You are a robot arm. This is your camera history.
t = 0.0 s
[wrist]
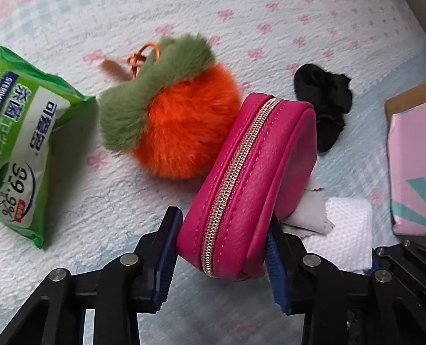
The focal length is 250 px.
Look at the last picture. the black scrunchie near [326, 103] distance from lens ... 7 in
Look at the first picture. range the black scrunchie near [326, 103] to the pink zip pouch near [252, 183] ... 5 in
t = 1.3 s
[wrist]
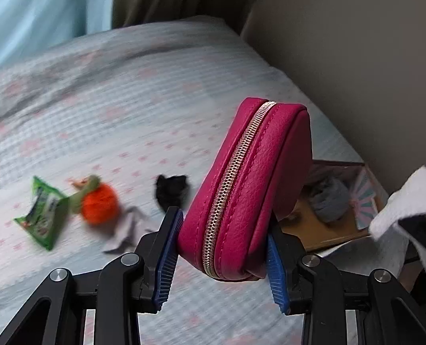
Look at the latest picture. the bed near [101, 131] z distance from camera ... 19 in
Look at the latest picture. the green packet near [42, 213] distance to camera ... 13 in
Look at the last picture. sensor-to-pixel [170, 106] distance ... 22 in
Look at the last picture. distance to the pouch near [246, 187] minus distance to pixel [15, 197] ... -10 in
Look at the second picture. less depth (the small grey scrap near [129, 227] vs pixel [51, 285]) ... pixel [51, 285]
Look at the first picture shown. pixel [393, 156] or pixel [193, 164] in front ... pixel [193, 164]
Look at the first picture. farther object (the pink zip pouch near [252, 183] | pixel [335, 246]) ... pixel [335, 246]
